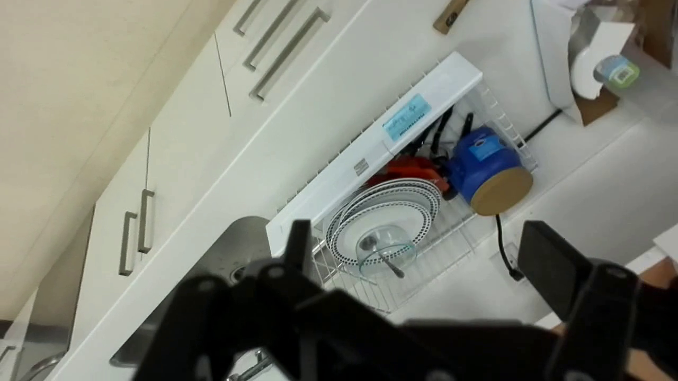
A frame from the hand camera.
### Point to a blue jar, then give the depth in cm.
[484, 161], 87.5 cm

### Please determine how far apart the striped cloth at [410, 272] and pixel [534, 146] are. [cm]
I can't answer that: there isn't a striped cloth in the photo.

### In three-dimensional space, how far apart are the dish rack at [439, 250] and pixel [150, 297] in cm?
I get 77.5 cm.

